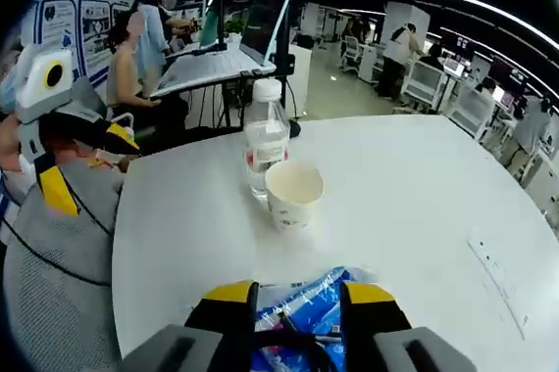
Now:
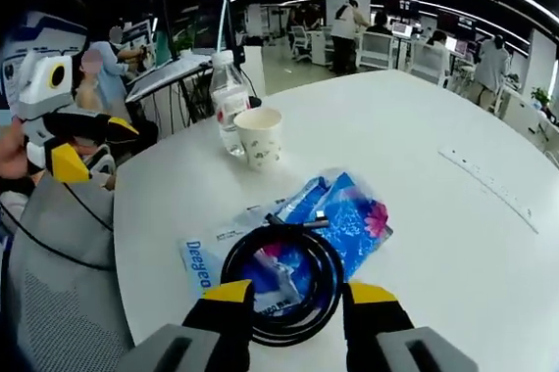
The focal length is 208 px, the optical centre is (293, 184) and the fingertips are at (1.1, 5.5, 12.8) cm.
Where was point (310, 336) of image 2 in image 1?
out of view
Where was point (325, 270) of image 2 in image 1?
out of view
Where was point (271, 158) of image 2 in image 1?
[297, 226]
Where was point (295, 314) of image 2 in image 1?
out of view
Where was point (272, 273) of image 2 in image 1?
[271, 364]
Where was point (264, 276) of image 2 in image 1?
[263, 360]
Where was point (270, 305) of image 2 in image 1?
out of view
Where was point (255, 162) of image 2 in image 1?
[279, 224]
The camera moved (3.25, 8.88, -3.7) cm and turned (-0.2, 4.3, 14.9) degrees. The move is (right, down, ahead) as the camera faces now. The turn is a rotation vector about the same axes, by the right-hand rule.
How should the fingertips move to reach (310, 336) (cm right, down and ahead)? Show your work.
Same point in image 1: out of view, so can't triangulate
Depth ≈ 13.4 cm
Right of the camera ≈ 1.4 cm
Down from the camera ≈ 12.3 cm
From the fingertips = (right, down, depth) − fingertips = (1.4, 12.3, 13.4) − (1.1, 5.5, 12.8) = (0.3, 6.8, 0.6) cm
Between the fingers? no
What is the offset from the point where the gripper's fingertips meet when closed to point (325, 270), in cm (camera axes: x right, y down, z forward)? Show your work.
Same point in image 1: out of view, so can't triangulate
Depth ≈ 15.8 cm
Right of the camera ≈ 2.6 cm
Down from the camera ≈ 7.0 cm
From the fingertips = (right, down, depth) − fingertips = (2.6, 7.0, 15.8) − (1.1, 5.5, 12.8) = (1.5, 1.5, 3.0) cm
Between the fingers? no
